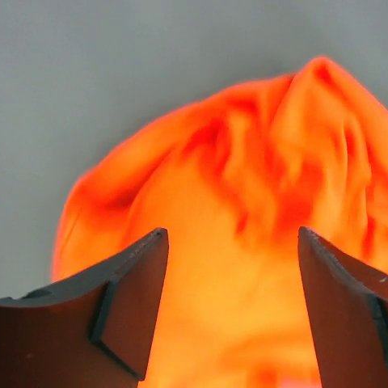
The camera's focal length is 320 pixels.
<question>am i left of the orange cloth at <274, 226></question>
<answer>yes</answer>
<question>How far forward, along the gripper's axis, is the orange cloth at <274, 226> from the tips of the jaws?</question>
<answer>7.5 centimeters</answer>
